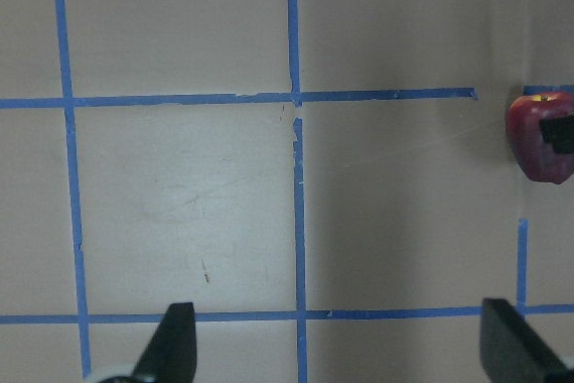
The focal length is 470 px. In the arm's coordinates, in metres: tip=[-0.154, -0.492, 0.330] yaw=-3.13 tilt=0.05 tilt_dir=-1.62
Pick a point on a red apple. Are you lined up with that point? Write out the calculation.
Red apple: pixel (543, 165)
Going straight down, the gripper lands at: (312, 177)
Gap right in the image: about 0.214 m
Gap up in the image: about 0.014 m
Image right, in the arm's axes = (cos(yaw), sin(yaw)) = (cos(-3.13), sin(-3.13)) = (-1.000, -0.012)
Image up, in the arm's axes = (-sin(yaw), cos(yaw)) = (0.012, -1.000)
Move = gap right * image right + gap up * image up = 0.214 * (-1.000, -0.012) + 0.014 * (0.012, -1.000) = (-0.214, -0.017) m
Goal = tip + move = (-0.154, -0.492) + (-0.214, -0.017) = (-0.368, -0.509) m
Distance to move = sqrt((-0.214)^2 + (-0.017)^2) = 0.215 m
Lined up (within 0.02 m)? 0.215 >= 0.02, so no
